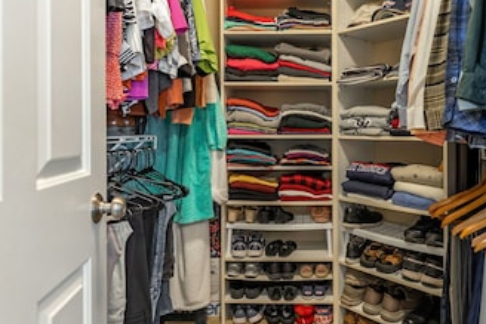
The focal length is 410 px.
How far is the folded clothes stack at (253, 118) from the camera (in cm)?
218.6
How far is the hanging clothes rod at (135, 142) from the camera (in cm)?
148.6
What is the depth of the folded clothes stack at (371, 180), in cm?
201.0
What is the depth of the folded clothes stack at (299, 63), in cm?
217.4
